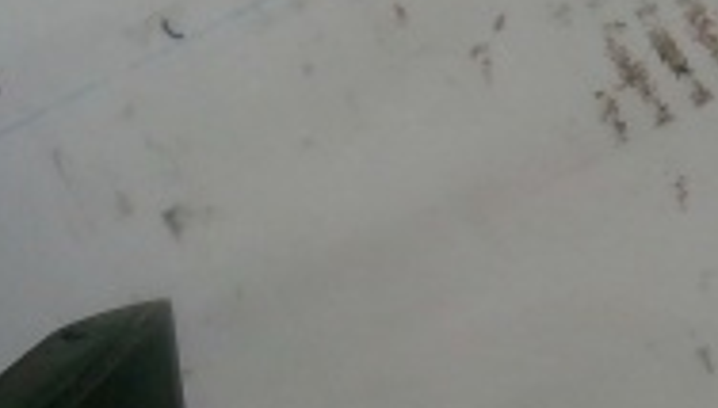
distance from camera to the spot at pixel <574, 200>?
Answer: 21.4 cm.
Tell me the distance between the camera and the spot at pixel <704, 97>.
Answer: 21.2 cm.
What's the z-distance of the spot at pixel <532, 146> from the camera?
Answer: 21.6 cm.
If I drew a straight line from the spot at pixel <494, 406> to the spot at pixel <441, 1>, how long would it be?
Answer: 10.7 cm.
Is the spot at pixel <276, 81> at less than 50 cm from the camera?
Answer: Yes.
